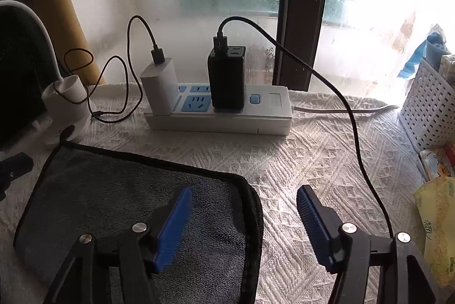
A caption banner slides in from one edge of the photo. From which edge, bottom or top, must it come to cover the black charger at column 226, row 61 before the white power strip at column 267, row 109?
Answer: top
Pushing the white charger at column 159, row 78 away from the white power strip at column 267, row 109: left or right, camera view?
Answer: left
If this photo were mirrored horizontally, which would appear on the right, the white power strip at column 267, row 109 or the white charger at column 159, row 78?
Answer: the white charger
